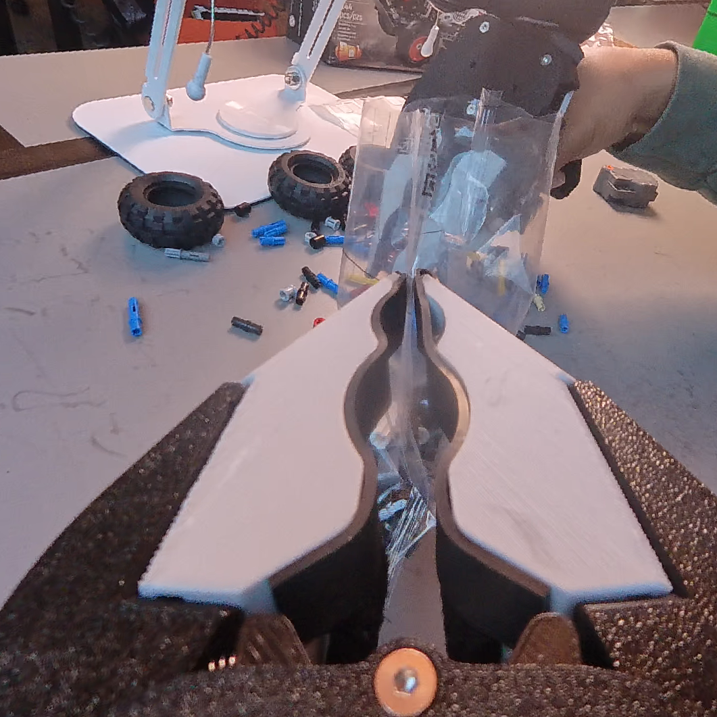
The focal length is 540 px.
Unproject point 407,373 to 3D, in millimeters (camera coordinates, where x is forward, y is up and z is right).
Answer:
(128, -3, 12)

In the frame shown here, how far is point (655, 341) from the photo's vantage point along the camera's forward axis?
33.7 cm

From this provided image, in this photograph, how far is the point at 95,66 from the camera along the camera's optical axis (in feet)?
1.59

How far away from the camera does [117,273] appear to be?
12.16 inches

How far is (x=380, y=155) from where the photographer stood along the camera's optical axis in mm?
157

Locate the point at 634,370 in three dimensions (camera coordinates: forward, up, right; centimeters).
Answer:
(31.5, -0.7, 17.0)

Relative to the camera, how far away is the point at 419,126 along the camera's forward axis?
0.493 feet

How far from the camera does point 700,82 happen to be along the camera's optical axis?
28.5 cm

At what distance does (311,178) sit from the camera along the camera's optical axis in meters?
0.39

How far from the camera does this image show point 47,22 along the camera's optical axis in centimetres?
227.7

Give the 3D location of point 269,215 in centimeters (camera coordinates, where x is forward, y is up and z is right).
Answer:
(37.1, 9.7, -5.6)

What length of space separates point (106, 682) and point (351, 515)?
3.1 cm

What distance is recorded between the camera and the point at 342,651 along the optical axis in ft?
0.63
